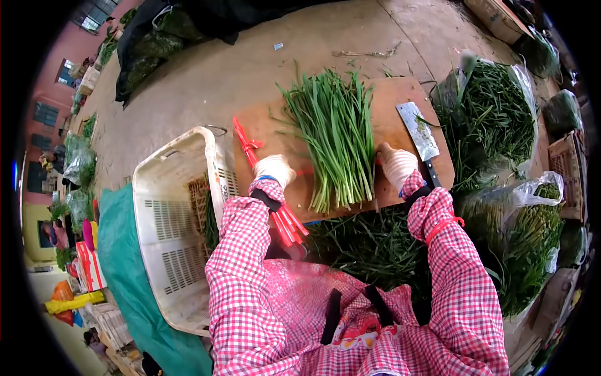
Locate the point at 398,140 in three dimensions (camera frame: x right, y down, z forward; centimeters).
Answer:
(24.1, -13.4, 47.0)

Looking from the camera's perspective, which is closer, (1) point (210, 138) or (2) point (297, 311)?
(2) point (297, 311)

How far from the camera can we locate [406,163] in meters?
0.379

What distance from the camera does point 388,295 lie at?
1.587ft

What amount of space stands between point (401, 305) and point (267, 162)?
51.6 cm

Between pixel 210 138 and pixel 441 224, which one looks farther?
pixel 210 138

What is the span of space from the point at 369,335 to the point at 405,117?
0.539 m

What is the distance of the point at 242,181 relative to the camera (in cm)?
49.5

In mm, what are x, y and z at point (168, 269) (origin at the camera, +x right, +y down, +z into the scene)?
(-585, 331, 592)

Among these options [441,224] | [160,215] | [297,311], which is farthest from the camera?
[160,215]

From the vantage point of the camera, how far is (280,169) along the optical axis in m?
0.401

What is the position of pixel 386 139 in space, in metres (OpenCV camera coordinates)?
(0.204, -0.134, 0.471)

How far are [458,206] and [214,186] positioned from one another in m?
0.789

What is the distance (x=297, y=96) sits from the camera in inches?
20.19

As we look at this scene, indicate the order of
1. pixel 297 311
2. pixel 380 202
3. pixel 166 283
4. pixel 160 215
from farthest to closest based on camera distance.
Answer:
pixel 160 215
pixel 166 283
pixel 380 202
pixel 297 311

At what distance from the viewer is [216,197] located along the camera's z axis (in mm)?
461

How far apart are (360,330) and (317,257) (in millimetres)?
390

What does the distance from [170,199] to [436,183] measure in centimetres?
100.7

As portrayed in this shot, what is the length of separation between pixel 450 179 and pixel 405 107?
0.243m

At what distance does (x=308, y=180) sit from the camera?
1.602ft

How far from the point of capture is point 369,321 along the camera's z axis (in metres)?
0.346

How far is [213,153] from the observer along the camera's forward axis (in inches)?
18.96

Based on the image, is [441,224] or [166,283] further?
[166,283]
